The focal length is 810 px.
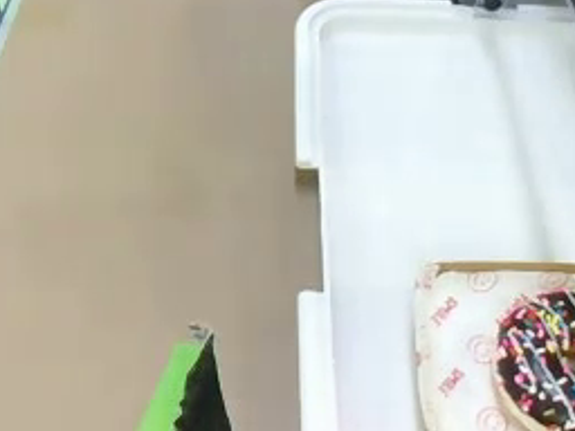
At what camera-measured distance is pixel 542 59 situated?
2.028 ft

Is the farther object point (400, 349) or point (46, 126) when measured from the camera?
point (46, 126)

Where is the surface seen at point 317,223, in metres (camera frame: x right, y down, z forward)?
(0.019, 0.005, 0.528)

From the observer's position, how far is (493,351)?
0.450 metres

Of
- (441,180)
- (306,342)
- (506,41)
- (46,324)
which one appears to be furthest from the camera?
(506,41)

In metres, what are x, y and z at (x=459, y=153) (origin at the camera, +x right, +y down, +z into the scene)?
(0.119, -0.043, 0.556)

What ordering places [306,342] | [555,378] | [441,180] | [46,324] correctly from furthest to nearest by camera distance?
[441,180], [46,324], [306,342], [555,378]

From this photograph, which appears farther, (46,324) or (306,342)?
(46,324)

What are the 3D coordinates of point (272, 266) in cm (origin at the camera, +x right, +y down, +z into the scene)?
(-0.9, 3.2, 50.7)

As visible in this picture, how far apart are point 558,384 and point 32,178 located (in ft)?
1.208

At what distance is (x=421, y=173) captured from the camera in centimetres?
54.5

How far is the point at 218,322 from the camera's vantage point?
0.482 meters

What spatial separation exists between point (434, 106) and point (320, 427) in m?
0.271

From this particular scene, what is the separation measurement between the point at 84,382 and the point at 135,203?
133 mm

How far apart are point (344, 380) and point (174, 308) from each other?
112mm

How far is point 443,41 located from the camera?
2.058 feet

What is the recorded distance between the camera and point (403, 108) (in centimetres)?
58.2

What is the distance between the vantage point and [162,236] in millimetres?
521

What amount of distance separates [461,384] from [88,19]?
0.426 metres

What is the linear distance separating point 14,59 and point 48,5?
0.071m

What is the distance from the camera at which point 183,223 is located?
0.527m

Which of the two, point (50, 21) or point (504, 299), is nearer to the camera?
point (504, 299)

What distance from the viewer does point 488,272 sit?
1.519 ft
